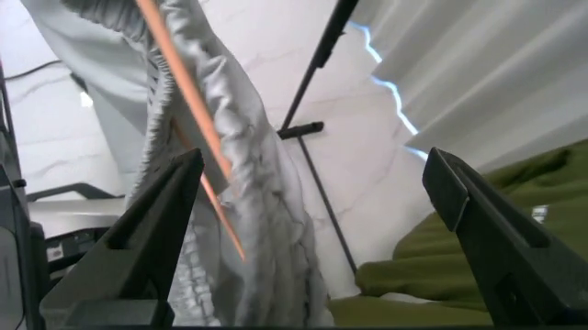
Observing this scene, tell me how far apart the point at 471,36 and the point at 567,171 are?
0.818 meters

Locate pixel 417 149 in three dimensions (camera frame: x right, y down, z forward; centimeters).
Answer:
(59.6, -6.3, 142.8)

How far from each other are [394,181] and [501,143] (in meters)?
0.437

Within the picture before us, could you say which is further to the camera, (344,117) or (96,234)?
(344,117)

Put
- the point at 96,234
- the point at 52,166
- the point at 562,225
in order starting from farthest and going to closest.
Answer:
the point at 52,166
the point at 96,234
the point at 562,225

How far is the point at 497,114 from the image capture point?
3.516 ft

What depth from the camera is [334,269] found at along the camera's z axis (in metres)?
1.124

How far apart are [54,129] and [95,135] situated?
129 mm

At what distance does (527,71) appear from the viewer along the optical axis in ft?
3.102

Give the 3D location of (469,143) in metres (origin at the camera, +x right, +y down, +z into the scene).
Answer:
(0.717, -0.080, 1.209)

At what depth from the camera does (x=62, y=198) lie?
76.0cm

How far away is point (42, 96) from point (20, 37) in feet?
0.934

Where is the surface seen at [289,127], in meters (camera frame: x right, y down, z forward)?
(-0.015, -0.151, 1.276)

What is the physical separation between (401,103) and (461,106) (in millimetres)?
368

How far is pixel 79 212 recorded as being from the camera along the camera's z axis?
2.439 ft

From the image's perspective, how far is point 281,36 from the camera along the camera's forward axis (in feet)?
4.907

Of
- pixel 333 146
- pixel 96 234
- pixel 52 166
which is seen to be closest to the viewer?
pixel 96 234

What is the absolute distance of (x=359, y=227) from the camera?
4.022ft

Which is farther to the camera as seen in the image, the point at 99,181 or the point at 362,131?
the point at 362,131

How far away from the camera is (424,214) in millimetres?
1331

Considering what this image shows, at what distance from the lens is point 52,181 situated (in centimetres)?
97.2

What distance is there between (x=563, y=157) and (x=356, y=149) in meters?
0.875

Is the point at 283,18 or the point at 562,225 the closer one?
the point at 562,225
